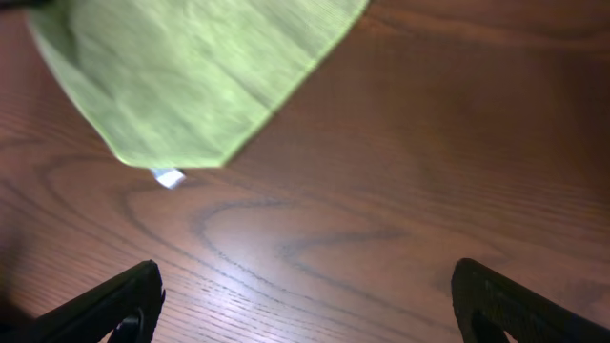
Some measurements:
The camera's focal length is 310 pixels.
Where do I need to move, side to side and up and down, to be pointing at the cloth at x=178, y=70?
Left by 13.4 cm, up by 3.1 cm
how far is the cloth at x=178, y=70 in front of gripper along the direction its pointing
27.2 cm
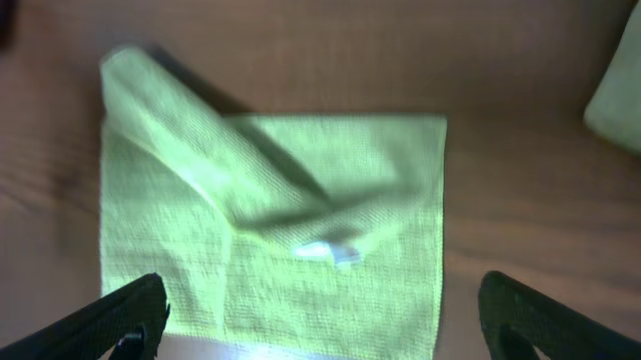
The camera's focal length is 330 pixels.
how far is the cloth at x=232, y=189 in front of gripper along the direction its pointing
14.6 cm
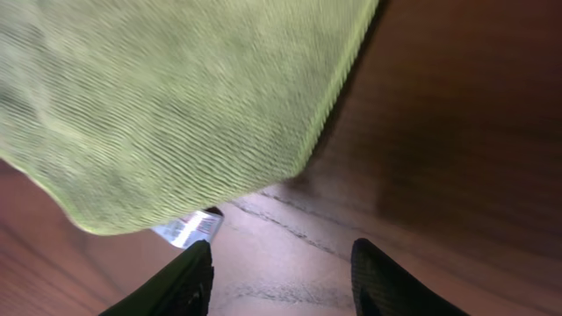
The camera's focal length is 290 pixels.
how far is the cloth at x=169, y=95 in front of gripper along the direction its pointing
5.7 cm
